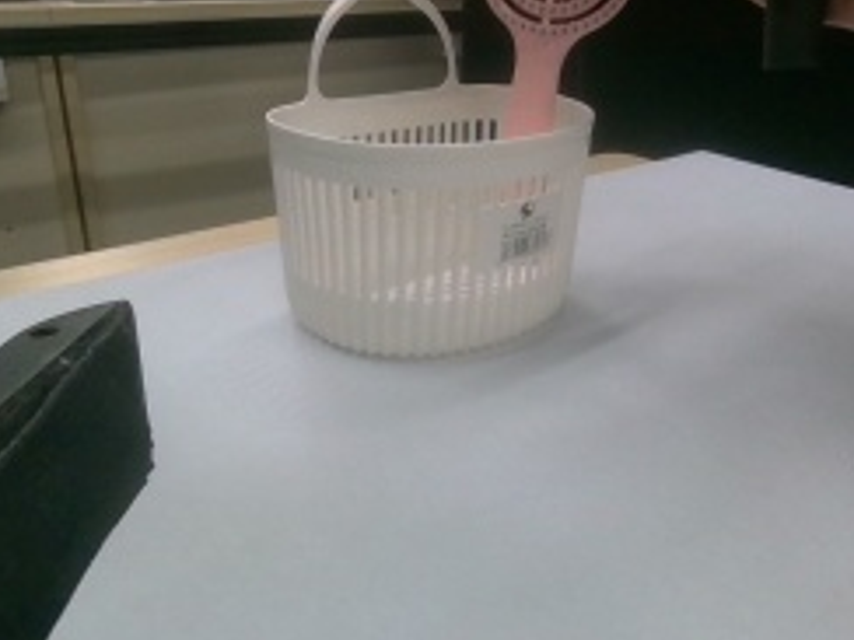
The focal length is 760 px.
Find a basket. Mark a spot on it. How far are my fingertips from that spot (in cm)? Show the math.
Where the fingertips would meet: pixel (493, 330), depth ≈ 11.4 cm
Basket: pixel (432, 222), depth ≈ 31.3 cm
Ahead = object depth - fingertip depth = 31.3 - 11.4 = 19.9 cm
Right of the fingertips ≈ -0.8 cm
Down from the fingertips ≈ -3.1 cm
Distance = sqrt(ahead^2 + right^2 + down^2) = sqrt(19.9^2 + (-0.8)^2 + (-3.1)^2) = 20.2 cm
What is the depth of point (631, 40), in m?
1.44
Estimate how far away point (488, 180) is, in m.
0.31
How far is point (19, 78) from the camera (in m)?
1.32
